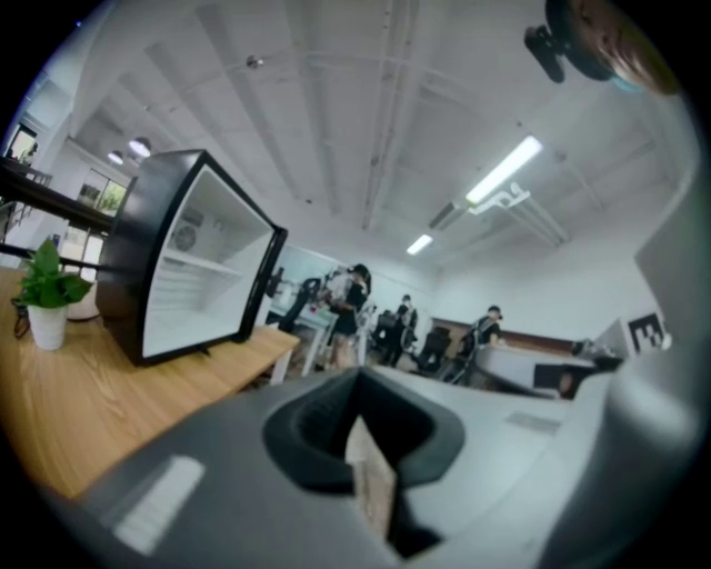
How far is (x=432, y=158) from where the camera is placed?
2082 millimetres

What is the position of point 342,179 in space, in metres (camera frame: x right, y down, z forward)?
(-0.343, -2.334, 3.343)

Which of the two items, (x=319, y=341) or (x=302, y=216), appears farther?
(x=302, y=216)

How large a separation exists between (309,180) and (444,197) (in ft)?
10.058

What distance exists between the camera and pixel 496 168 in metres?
1.313

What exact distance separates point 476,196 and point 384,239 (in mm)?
3493

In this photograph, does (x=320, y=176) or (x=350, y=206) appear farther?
(x=350, y=206)

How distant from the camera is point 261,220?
48.9 centimetres

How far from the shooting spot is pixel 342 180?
11.144ft

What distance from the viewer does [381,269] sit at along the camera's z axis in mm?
5125

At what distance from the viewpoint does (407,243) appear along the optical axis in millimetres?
5126

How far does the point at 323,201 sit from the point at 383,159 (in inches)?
100.42

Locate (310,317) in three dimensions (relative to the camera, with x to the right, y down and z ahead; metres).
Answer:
(-0.496, 0.344, 1.685)

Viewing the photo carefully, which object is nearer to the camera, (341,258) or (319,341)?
(319,341)

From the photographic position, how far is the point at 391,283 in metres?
5.092

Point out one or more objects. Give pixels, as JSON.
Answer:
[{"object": "white shelf", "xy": [200, 263]}]

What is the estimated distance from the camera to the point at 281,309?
5.249ft

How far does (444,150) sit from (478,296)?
3.024 meters
